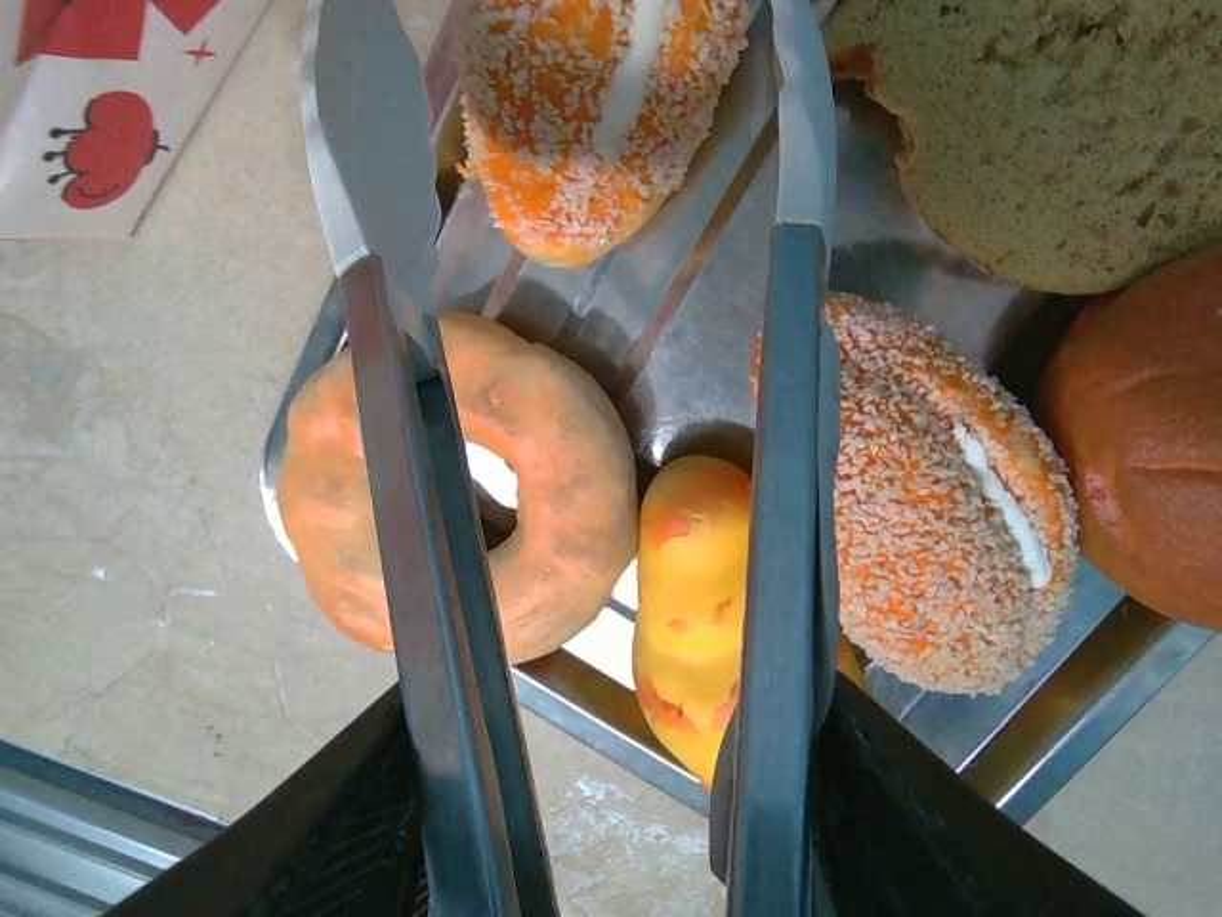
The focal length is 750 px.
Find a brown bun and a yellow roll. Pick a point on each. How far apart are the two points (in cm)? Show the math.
Brown bun: pixel (1146, 461), depth ≈ 15.8 cm
Yellow roll: pixel (692, 595), depth ≈ 19.8 cm
Offset across the image ≈ 9.9 cm
Depth offset = 19.8 - 15.8 = 4.0 cm
Distance = √(offset across the image² + depth offset²) = √(9.9² + 4.0²) = 10.7 cm
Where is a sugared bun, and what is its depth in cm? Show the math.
Position in the image: (583, 115)
Opposite edges: (464, 133), (707, 133)
Apparent size = 707 - 464 = 243 px
True size ≈ 5.4 cm
Depth = focal length × true size / apparent size = 750 × 5.4 / 243 = 16.7 cm
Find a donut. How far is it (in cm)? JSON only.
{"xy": [556, 497], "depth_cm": 20.2}
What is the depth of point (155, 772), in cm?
29.4
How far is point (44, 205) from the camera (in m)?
0.197
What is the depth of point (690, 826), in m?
0.257
